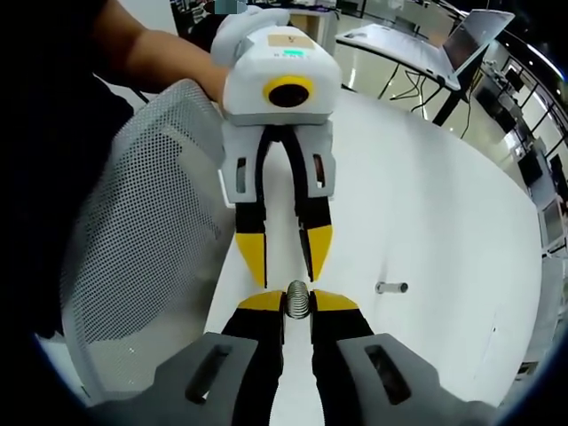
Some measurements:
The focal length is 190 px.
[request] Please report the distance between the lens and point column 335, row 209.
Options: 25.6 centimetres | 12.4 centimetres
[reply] 25.6 centimetres
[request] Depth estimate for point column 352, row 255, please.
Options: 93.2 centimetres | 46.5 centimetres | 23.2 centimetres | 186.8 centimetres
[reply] 23.2 centimetres
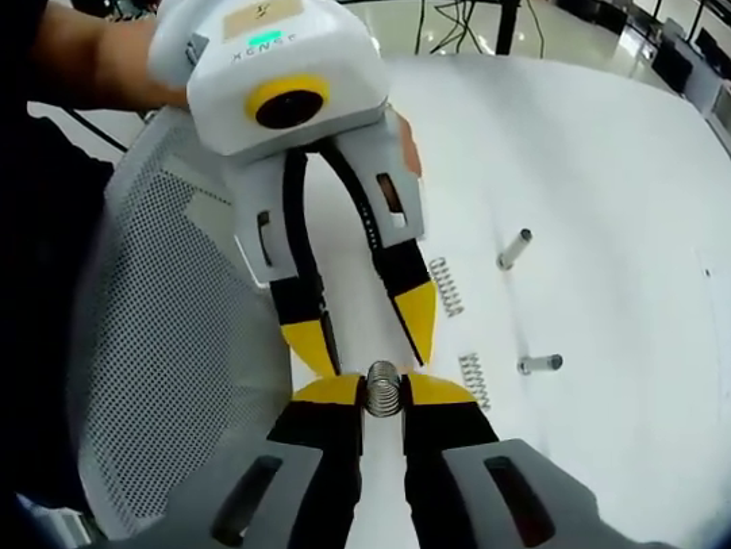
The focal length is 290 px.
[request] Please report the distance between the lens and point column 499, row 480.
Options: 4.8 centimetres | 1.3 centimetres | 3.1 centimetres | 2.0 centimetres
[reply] 4.8 centimetres
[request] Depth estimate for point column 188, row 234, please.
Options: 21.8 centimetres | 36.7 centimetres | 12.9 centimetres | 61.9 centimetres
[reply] 21.8 centimetres
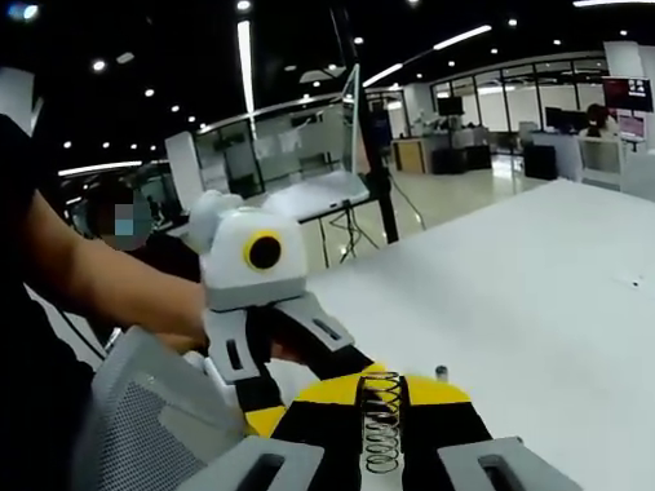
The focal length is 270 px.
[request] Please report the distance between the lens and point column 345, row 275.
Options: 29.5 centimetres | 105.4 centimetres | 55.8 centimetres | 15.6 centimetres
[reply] 55.8 centimetres
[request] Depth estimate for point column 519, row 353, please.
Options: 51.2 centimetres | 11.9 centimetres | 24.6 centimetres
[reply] 24.6 centimetres
